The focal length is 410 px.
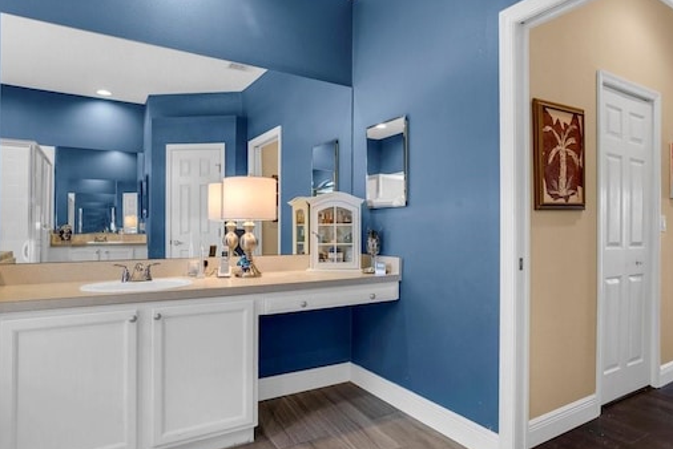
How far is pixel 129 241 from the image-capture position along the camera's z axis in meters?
2.27

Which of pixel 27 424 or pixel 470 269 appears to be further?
pixel 470 269

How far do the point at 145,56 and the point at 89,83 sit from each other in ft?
1.07

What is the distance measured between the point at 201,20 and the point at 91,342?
184cm

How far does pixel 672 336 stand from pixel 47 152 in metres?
4.17

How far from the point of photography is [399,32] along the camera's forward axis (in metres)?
2.55

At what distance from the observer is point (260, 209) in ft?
8.27

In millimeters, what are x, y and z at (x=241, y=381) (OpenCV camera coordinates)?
(-470, 780, 2009)

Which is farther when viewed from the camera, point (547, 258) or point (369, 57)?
point (369, 57)

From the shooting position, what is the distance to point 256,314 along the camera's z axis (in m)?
2.07

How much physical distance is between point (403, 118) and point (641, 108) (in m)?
1.70

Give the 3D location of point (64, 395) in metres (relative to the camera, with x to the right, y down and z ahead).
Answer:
(-1.09, 0.69, 1.63)

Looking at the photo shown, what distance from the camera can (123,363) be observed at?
1.74 meters

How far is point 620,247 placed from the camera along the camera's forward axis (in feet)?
8.66

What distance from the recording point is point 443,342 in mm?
2242

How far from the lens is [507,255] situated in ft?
6.14

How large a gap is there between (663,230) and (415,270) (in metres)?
1.90

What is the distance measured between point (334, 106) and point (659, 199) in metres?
2.34

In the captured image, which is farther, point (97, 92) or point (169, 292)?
point (97, 92)

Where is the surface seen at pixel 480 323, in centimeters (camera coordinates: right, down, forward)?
(71, 49, 202)

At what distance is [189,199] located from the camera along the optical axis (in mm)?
2432

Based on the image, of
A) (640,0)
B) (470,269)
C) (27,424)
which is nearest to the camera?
(27,424)

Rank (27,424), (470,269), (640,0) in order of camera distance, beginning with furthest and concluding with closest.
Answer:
(640,0)
(470,269)
(27,424)
